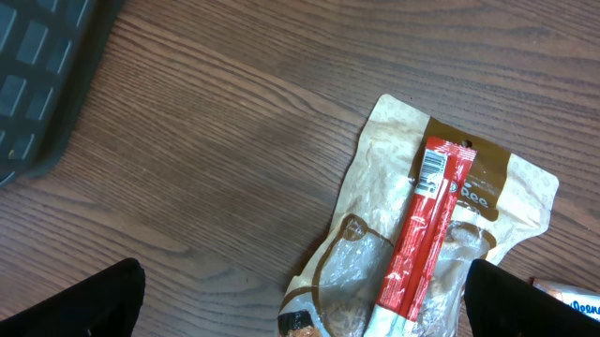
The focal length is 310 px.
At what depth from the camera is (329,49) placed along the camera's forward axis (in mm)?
255

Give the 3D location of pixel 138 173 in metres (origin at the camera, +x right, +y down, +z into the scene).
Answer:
(-0.141, 0.004, 0.263)

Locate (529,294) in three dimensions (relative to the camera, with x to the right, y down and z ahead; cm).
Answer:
(5.3, 2.9, 7.1)

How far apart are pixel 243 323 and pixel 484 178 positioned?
0.739 feet

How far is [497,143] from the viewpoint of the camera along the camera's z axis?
24.5 cm

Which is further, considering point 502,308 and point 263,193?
point 263,193

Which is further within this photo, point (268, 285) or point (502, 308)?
point (268, 285)

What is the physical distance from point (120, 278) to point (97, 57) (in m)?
0.253

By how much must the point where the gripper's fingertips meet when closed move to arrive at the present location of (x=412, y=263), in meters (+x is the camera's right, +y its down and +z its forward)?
(0.077, 0.031, 0.114)

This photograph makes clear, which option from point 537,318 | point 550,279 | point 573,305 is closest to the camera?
point 537,318

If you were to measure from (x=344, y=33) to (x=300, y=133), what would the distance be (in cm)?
9.2

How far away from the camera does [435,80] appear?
24.9 centimetres

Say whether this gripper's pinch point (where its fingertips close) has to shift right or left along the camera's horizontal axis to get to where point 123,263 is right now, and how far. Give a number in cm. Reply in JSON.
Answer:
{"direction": "left", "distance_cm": 4.9}

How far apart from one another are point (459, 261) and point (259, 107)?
0.650ft

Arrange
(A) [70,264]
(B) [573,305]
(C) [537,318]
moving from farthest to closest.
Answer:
(A) [70,264] > (B) [573,305] > (C) [537,318]

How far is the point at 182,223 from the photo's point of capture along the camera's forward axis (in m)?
0.260

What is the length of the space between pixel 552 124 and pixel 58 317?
318mm

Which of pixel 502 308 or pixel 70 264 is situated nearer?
pixel 502 308

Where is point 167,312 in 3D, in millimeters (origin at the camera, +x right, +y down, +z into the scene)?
(-115, 123, 260)

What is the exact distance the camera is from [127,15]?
0.266 meters

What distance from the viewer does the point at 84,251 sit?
26.6cm

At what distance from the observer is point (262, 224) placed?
255mm

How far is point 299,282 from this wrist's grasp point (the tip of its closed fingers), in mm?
152

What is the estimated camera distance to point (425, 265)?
0.207 m

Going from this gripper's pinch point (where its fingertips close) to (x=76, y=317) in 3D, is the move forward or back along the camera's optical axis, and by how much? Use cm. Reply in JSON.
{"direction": "back", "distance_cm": 3.0}

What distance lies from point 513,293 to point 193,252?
23.9 cm

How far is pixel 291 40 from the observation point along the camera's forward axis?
257 mm
